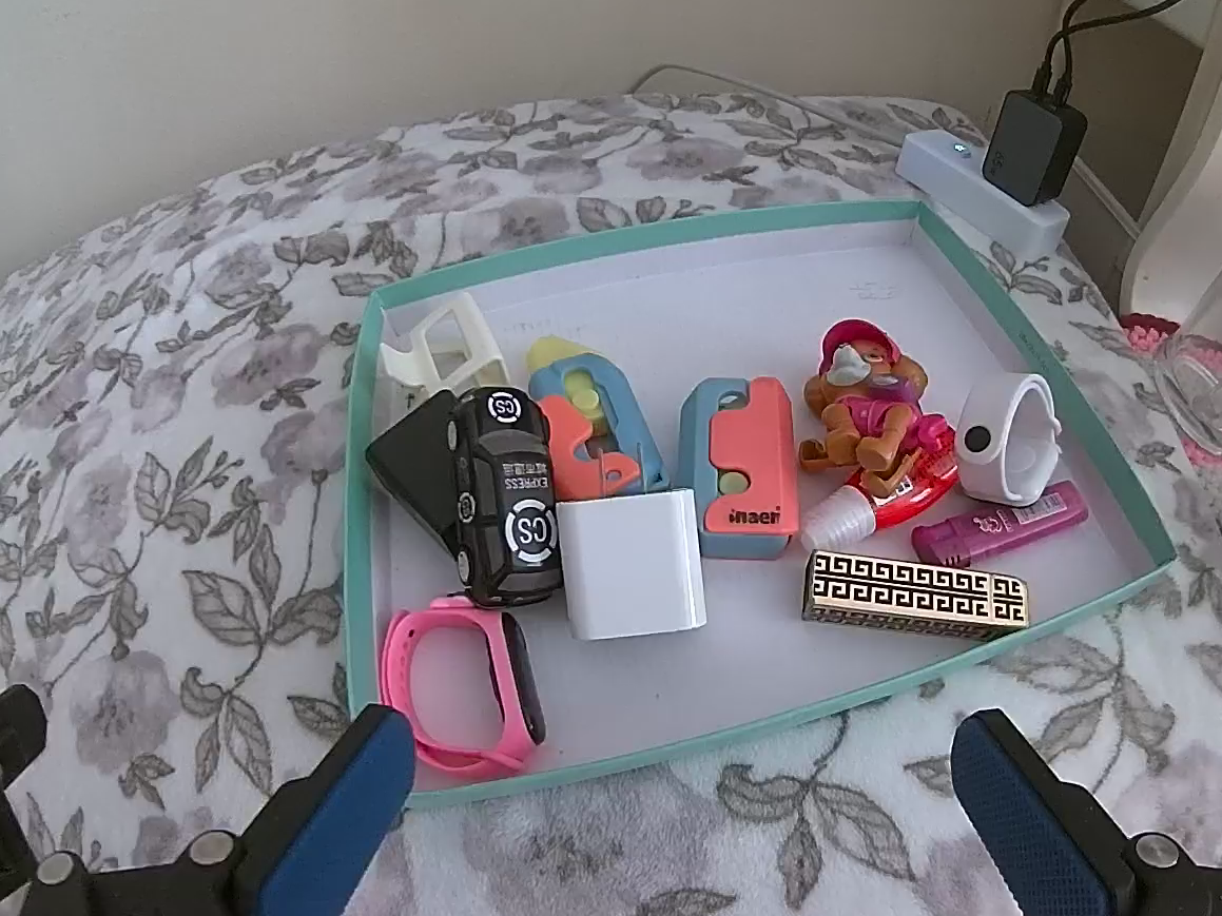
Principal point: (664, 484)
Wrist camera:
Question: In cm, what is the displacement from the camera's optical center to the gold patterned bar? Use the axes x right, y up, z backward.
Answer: (5.7, -2.2, -20.6)

